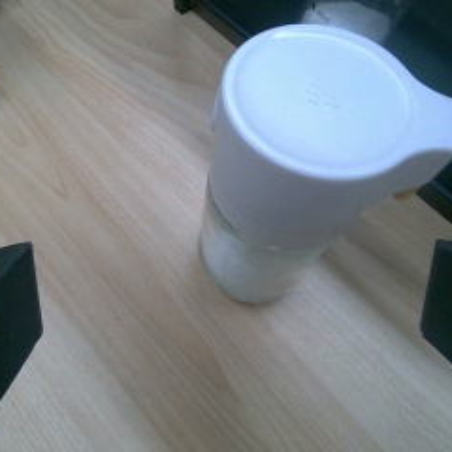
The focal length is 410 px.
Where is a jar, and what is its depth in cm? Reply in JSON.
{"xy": [306, 161], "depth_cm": 12.0}
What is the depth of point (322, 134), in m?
0.12
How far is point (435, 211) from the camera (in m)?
0.27
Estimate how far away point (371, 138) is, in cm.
12.5
